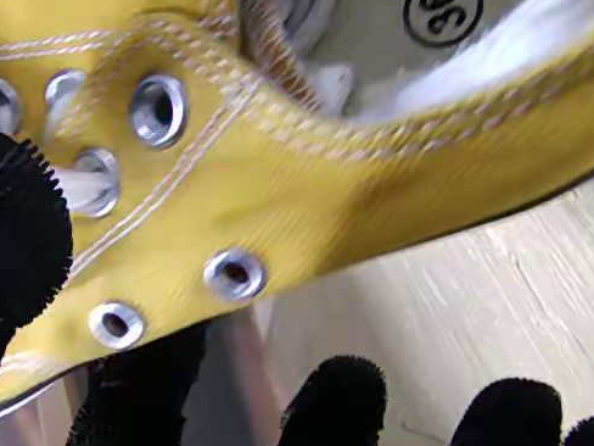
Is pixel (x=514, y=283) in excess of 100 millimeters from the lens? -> yep
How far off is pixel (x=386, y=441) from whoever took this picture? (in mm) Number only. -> 328
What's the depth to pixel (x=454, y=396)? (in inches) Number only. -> 10.5
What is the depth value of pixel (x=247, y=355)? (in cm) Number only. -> 51.2
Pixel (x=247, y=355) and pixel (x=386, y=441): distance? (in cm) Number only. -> 20.1
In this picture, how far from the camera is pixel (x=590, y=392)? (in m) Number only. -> 0.201
